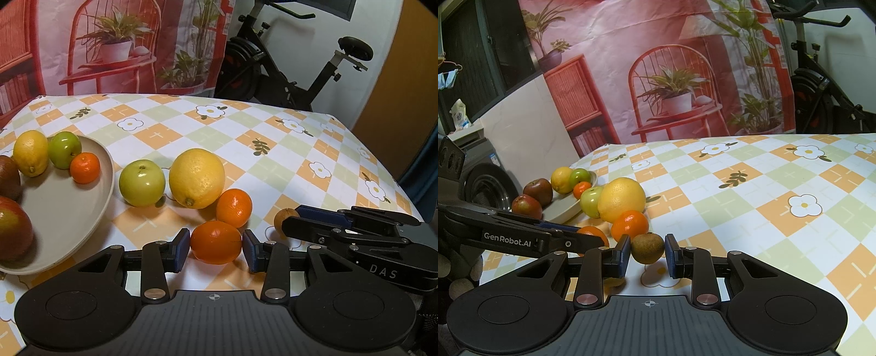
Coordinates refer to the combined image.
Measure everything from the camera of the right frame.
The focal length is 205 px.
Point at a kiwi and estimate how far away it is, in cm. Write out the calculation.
Location: (648, 248)
Opposite edges: (647, 232), (648, 264)
Apparent span = √((648 − 647)² + (264 − 232)²) = 32 px
Physical span ≈ 2.3 cm
Distance = focal length × physical span / apparent span = 205 × 2.3 / 32 = 14.7 cm
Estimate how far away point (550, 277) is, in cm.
6.6
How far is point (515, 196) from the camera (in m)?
1.148
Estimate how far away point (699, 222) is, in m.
0.217
